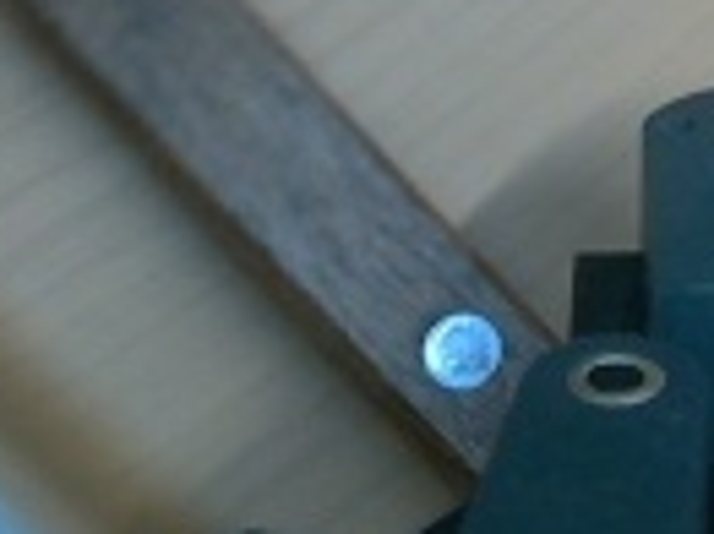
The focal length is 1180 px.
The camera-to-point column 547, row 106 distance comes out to 4.5in.
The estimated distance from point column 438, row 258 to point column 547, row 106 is 0.8in.
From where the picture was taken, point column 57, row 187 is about 4.4in away.
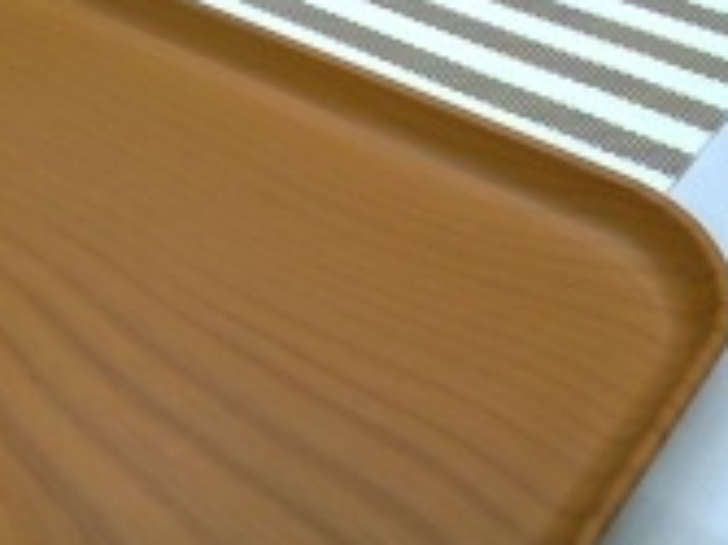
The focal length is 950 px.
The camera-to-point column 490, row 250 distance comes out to 8.0in.
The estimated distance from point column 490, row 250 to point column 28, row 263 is 3.8in.
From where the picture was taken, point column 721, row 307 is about 7.1in away.
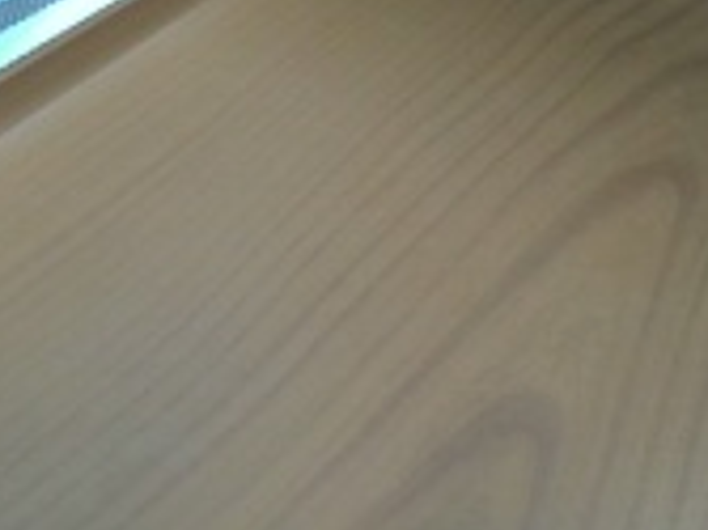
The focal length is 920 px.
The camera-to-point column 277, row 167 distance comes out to 8.8in.
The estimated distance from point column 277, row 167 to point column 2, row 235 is 2.7in.
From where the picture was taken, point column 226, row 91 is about 9.4in away.
